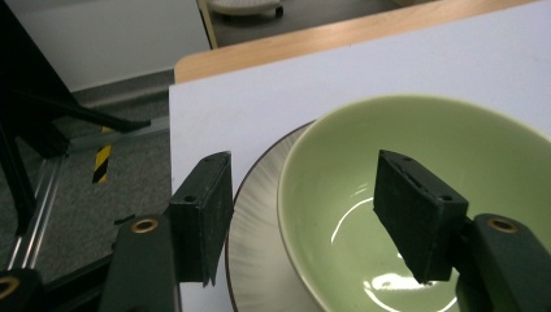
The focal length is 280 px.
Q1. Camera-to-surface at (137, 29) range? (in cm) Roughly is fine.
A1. 106 centimeters

